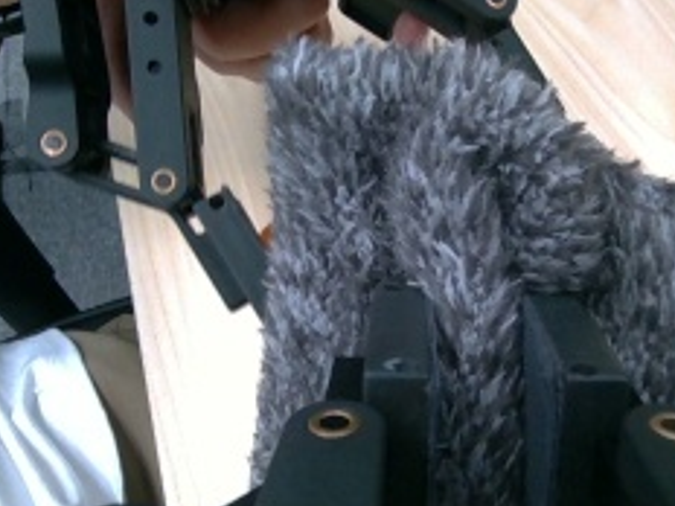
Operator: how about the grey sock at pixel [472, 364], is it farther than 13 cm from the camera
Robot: no
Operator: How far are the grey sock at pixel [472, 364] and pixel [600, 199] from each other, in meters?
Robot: ~0.028 m
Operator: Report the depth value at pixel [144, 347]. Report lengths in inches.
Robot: ~10.5 in
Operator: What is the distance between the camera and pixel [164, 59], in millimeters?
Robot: ~138 mm
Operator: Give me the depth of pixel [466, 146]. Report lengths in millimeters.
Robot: ~82 mm
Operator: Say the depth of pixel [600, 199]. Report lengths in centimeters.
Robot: ~8.2 cm
